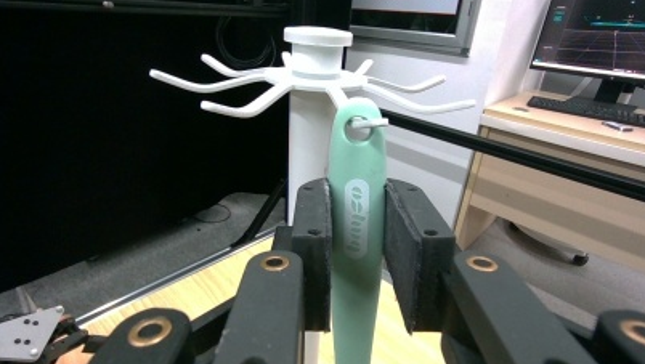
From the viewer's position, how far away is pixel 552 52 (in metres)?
1.420

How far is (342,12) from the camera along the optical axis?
1.605 metres

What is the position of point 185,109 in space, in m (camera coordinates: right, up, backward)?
(-0.570, 0.300, -1.457)

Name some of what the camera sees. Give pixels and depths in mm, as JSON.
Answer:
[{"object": "green handle", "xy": [356, 154], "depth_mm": 91}, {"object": "monitor", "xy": [613, 34], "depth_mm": 1278}]

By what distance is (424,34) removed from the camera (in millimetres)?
1398

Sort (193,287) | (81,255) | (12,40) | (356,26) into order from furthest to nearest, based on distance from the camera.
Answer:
(356,26) → (81,255) → (12,40) → (193,287)

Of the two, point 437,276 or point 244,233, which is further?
point 244,233

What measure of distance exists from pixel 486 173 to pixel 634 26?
71.2 centimetres

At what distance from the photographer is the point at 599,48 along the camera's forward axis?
51.75 inches

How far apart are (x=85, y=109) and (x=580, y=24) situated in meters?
1.850

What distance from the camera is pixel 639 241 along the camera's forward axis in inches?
43.40

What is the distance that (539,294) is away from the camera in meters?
1.466

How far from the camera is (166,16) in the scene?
1.274 m

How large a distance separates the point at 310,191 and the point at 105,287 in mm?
1576

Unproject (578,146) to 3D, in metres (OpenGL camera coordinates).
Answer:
(0.830, 0.114, -1.114)

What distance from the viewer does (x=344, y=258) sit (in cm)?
9.7

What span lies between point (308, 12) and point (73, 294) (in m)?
1.392

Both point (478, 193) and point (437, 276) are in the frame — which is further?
point (478, 193)
